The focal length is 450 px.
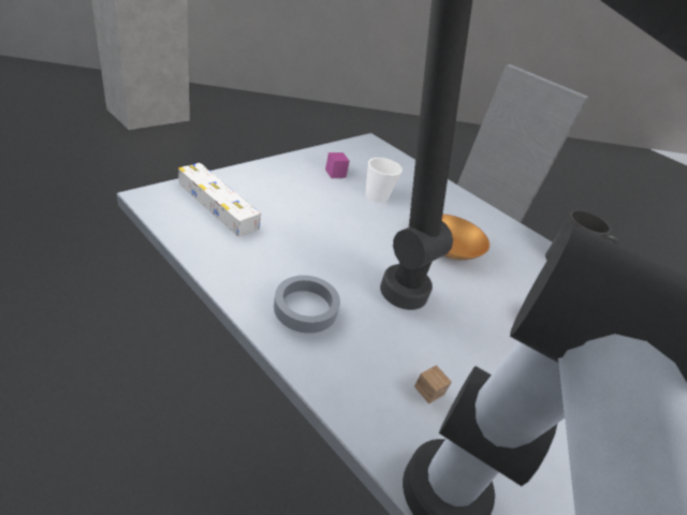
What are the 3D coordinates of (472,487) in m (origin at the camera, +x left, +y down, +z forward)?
(-0.128, 0.227, 0.442)

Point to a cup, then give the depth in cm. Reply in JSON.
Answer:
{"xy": [381, 181], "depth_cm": 93.9}

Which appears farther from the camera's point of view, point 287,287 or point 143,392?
point 143,392

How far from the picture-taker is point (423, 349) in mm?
677

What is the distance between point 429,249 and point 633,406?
0.465 m

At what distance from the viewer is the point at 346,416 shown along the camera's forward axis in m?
0.565

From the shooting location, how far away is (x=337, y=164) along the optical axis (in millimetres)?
1000

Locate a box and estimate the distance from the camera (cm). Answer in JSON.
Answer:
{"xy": [219, 200], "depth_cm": 80.7}

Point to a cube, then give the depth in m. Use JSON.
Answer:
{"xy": [433, 384], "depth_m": 0.591}

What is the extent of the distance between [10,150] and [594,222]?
104.32 inches

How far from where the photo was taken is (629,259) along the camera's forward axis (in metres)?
0.231

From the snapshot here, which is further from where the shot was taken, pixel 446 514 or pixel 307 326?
pixel 307 326

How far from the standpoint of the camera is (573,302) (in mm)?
225

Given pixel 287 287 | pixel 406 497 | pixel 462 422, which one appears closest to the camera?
pixel 462 422

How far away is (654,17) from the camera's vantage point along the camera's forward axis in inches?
15.91

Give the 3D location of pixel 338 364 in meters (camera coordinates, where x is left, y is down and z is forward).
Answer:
(0.007, 0.149, 0.625)

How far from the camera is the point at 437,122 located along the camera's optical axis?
0.587 metres

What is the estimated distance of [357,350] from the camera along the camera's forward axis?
65.1 cm

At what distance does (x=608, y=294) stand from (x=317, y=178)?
83.4 centimetres

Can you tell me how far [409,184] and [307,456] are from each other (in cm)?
88.1

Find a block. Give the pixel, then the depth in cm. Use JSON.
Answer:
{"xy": [337, 165], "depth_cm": 100.2}
